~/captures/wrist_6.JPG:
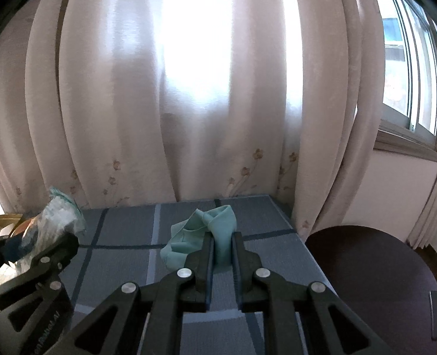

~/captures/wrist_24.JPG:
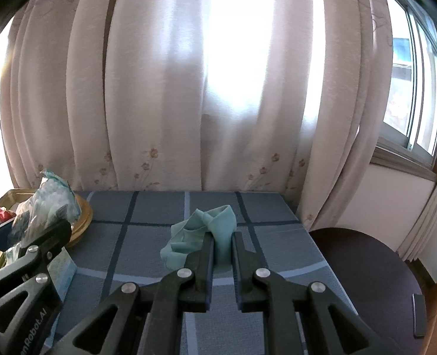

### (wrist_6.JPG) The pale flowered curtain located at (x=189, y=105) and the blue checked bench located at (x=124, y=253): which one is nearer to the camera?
The nearer one is the blue checked bench.

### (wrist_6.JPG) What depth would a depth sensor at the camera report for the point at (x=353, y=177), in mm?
About 349 mm.

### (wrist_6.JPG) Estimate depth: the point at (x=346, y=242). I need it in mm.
It's roughly 385 mm from the lens.

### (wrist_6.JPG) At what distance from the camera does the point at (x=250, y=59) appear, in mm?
Approximately 216 mm.

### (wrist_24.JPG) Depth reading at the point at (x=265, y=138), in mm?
I'd estimate 336 mm.

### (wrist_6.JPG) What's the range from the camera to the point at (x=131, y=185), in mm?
Somewhere near 294 mm.

